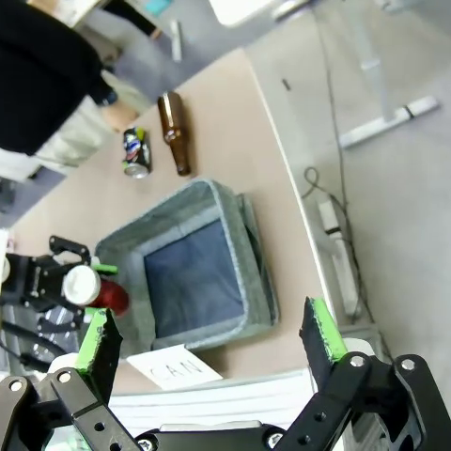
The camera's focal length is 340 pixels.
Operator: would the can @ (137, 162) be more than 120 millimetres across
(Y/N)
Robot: N
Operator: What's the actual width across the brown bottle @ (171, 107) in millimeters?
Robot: approx. 49 millimetres
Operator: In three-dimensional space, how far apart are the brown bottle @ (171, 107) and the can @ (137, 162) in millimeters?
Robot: approx. 131 millimetres
